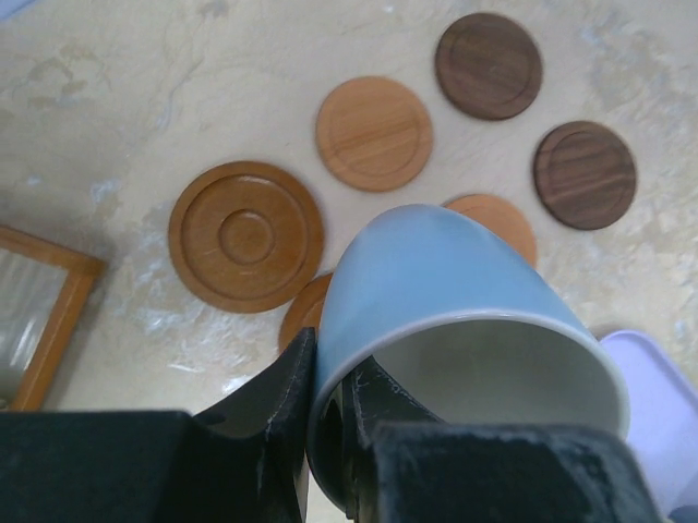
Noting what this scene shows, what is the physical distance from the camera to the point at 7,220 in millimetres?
293

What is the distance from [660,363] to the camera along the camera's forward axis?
13.25 inches

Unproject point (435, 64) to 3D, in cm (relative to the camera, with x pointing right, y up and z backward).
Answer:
(6.5, 16.0, -33.7)

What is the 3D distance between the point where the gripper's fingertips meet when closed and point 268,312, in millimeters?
170

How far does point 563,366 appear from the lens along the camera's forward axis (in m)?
0.126

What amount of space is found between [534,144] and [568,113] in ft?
0.137

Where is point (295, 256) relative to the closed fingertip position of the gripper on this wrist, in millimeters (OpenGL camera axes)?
(-35, 31, -158)

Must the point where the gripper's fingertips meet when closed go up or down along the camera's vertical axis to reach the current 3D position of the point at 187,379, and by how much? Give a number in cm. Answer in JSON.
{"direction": "down", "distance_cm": 5.6}

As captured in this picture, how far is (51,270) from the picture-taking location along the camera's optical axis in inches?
11.51

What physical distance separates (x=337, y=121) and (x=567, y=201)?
0.635 feet

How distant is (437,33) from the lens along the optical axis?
1.119 ft

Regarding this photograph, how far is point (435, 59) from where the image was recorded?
337mm

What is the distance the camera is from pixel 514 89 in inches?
13.39

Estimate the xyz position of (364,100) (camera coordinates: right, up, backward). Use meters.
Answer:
(0.008, 0.126, -0.325)

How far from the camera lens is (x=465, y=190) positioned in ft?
1.096

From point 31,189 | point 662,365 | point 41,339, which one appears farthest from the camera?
point 662,365

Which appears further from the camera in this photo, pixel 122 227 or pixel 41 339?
pixel 122 227

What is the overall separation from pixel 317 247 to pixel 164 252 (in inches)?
4.35

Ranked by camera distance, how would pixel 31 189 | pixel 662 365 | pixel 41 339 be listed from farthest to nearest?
pixel 662 365 → pixel 31 189 → pixel 41 339

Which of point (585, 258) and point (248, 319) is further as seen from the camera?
point (585, 258)

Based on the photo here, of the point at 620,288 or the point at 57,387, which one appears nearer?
the point at 57,387

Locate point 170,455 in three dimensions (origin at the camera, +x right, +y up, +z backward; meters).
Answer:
(-0.014, -0.014, -0.032)

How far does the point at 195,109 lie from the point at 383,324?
28.2cm

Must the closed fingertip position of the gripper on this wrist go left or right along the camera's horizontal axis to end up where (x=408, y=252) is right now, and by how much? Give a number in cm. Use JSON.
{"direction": "right", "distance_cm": 2.4}

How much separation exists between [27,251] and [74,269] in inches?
1.05

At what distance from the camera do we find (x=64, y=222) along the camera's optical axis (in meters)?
0.297

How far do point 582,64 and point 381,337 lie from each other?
0.371 metres
